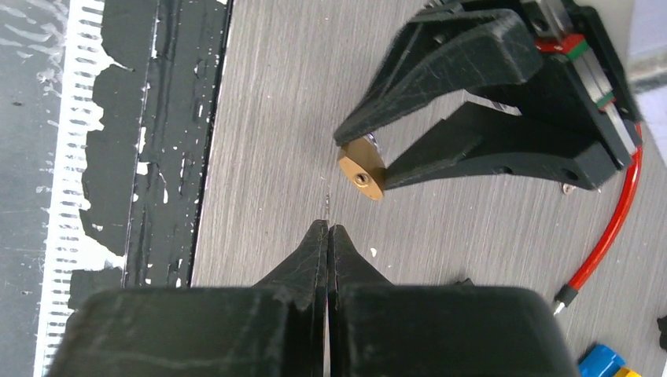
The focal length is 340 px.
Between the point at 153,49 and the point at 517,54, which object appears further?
the point at 153,49

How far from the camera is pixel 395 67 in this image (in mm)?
192

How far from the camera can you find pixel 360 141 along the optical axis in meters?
0.213

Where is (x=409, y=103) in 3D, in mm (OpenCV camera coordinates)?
(35, -41, 162)

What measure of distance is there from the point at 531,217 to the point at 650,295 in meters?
0.254

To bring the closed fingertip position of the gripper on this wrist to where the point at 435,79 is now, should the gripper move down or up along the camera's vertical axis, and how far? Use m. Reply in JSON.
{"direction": "up", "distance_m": 0.064}

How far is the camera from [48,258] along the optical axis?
318 mm

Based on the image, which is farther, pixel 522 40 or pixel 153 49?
pixel 153 49

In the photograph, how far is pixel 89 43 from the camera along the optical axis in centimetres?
30.0

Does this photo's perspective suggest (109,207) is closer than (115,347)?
No

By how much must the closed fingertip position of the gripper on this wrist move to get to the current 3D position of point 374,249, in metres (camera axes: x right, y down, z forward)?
(0.047, 0.052, 0.242)

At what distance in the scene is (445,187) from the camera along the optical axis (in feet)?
1.312

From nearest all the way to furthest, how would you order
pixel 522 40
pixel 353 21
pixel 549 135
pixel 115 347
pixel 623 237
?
pixel 115 347, pixel 522 40, pixel 549 135, pixel 353 21, pixel 623 237

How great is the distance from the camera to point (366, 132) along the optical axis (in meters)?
0.189

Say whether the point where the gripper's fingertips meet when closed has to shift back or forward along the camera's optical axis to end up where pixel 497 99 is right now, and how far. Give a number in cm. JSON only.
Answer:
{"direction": "forward", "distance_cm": 2.4}

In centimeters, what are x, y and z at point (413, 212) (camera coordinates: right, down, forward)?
(9.0, 2.6, 39.5)

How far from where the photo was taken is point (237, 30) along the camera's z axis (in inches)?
12.91

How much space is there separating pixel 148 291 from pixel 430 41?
17.4cm

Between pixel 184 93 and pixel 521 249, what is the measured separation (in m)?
0.435

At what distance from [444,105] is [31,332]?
48.1cm

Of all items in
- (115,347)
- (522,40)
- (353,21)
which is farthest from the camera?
(353,21)

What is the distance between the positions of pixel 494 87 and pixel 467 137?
2.9cm

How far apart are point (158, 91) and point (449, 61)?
28.6 centimetres

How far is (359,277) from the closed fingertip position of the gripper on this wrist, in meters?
0.064

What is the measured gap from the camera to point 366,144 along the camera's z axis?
21.7 centimetres

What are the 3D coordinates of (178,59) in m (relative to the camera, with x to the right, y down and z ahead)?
(-0.148, -0.124, 0.320)

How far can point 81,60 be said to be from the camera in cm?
30.1
